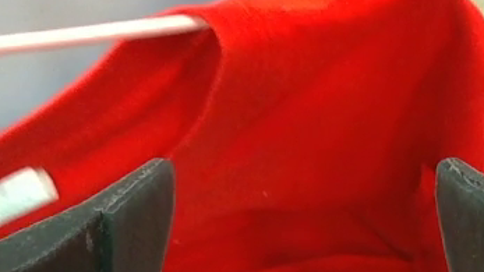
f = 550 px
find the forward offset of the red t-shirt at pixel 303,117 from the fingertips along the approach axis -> Still 5.8 centimetres.
